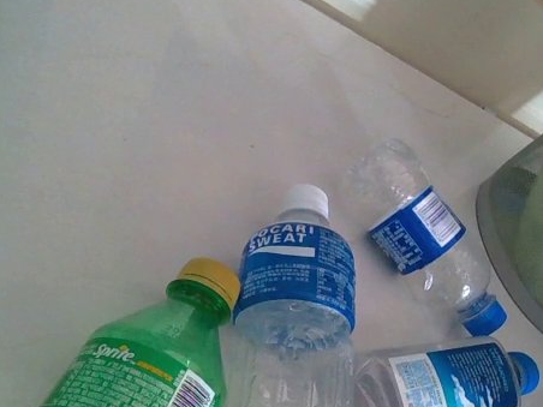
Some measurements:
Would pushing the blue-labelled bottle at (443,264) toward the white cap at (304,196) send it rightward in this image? No
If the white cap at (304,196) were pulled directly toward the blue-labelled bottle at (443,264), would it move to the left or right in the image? Right
